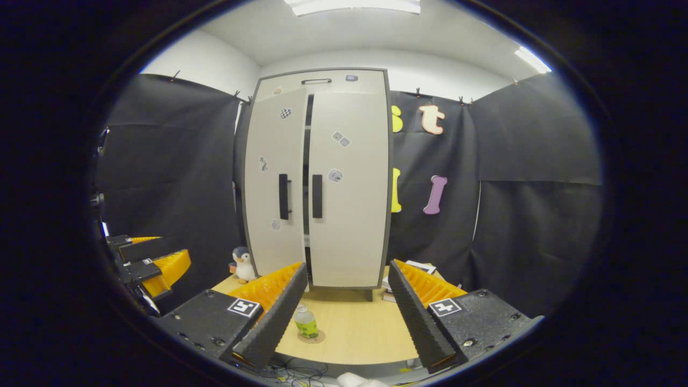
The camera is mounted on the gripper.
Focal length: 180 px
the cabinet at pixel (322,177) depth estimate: 0.510 m
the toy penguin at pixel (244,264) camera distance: 0.664 m
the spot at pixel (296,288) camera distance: 0.111 m
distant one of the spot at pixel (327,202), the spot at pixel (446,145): The spot at pixel (446,145)
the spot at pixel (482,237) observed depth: 0.891 m
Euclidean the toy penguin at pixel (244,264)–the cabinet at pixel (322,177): 0.614 m
